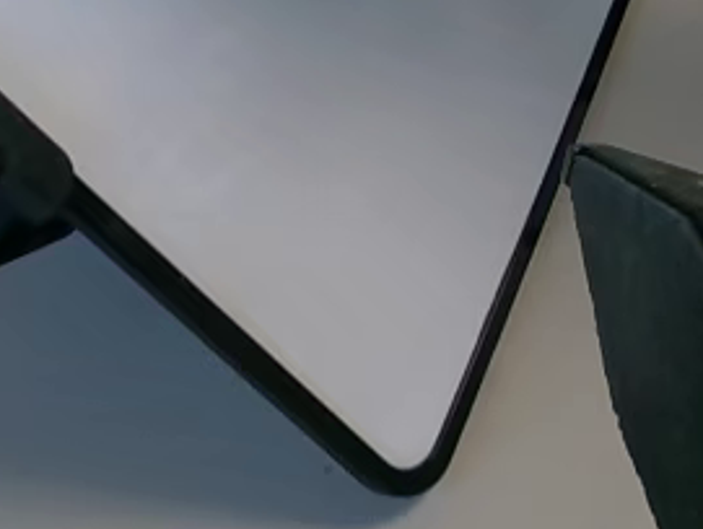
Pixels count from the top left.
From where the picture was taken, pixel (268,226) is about 19.9 cm away.
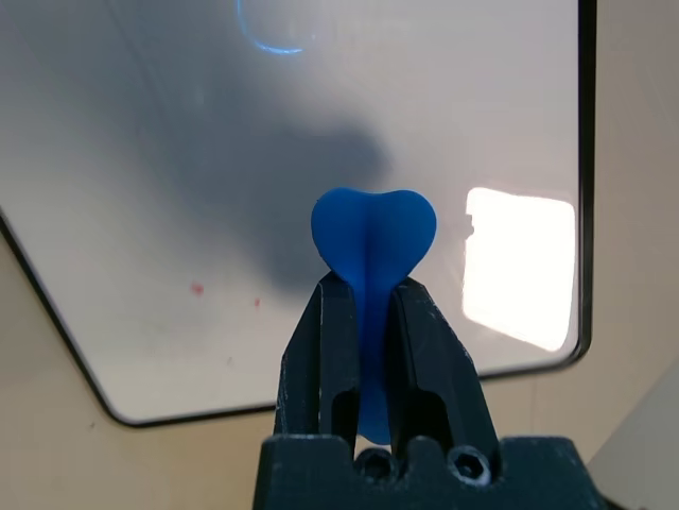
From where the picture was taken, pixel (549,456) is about 6.6 cm away.
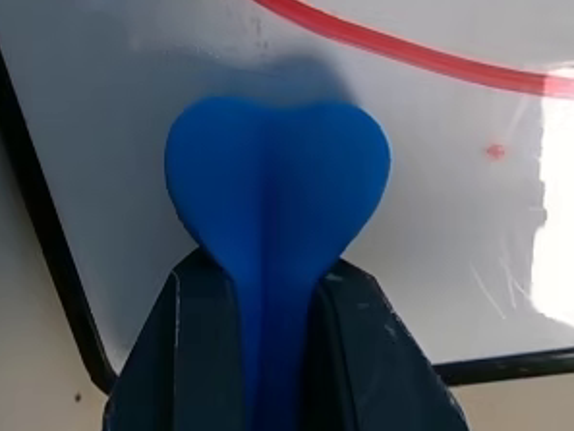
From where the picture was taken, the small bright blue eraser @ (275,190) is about 11.1 cm away.
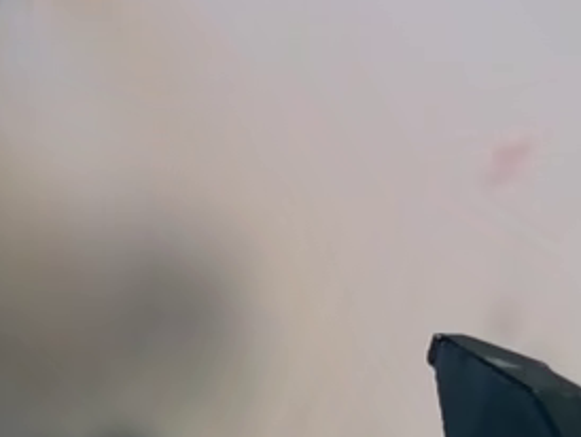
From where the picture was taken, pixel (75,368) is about 14.6 cm away.
